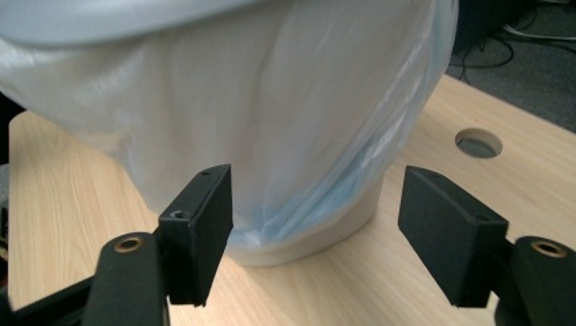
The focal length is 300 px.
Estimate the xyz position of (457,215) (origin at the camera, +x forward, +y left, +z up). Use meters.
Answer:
(0.075, -0.043, -0.013)

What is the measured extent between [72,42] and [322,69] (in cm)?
9.0

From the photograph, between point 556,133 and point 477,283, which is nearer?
point 477,283

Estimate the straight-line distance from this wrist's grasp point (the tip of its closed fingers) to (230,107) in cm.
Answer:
4.7

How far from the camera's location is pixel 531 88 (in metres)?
1.374

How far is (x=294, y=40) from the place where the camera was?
11.1 cm

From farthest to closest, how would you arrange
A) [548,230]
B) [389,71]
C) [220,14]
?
1. [548,230]
2. [389,71]
3. [220,14]

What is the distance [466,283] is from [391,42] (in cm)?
10.8

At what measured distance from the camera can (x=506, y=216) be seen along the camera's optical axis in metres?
0.284

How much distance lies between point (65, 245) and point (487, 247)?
411 millimetres

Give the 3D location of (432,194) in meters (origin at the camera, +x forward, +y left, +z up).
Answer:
(0.086, -0.043, -0.009)

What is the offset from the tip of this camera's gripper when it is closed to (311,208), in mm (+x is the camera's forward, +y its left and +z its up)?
(69, -6, -19)

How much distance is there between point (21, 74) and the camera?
0.106 meters

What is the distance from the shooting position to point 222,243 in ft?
0.299

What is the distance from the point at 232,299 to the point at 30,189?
1.132 ft

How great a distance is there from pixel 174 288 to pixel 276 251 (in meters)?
0.190

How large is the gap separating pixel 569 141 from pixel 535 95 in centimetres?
133.1

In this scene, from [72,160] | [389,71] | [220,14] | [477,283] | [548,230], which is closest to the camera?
[477,283]

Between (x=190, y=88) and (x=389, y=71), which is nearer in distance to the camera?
(x=190, y=88)

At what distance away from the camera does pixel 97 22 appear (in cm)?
9.4

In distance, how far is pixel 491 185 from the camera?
309 mm

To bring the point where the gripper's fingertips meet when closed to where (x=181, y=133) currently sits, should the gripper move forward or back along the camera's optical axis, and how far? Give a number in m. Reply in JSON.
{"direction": "forward", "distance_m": 0.019}

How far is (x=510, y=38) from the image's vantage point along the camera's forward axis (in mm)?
1657

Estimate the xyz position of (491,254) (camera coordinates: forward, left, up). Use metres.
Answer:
(0.070, -0.049, -0.022)

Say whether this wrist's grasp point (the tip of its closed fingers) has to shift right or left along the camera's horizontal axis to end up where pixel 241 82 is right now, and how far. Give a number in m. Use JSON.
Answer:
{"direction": "left", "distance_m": 0.027}

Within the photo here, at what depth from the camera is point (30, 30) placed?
99mm
